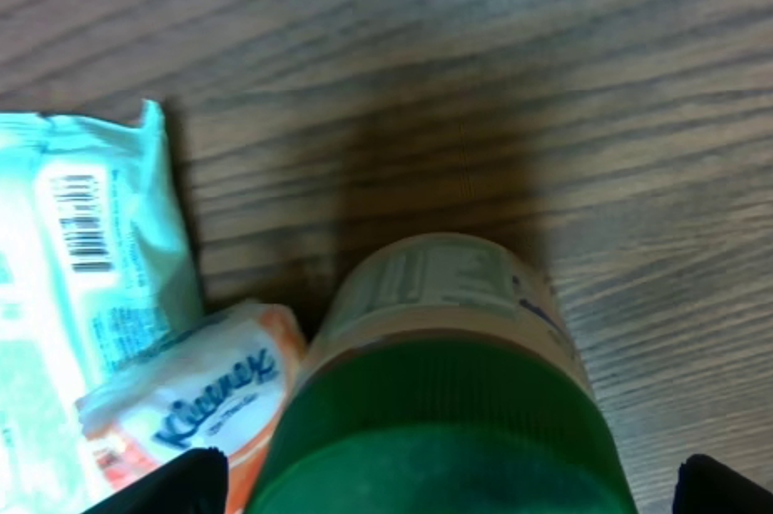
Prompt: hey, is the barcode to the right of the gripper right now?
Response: no

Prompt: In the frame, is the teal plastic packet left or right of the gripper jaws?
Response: left

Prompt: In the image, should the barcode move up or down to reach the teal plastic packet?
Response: down

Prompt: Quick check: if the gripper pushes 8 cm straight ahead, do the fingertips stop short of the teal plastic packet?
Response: no

